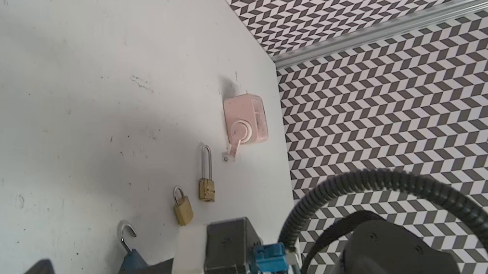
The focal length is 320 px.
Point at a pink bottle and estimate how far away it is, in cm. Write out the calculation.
Location: (245, 113)
Edge pixels: (226, 127), (267, 126)
Size in the image = √((267 − 226)² + (127 − 126)²) = 41 px
Real size ≈ 7.0 cm
Depth = focal length × real size ÷ size in the image = 320 × 7.0 ÷ 41 = 54.6 cm
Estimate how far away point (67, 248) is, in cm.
25.1
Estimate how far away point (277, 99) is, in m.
0.90
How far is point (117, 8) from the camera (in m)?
0.37
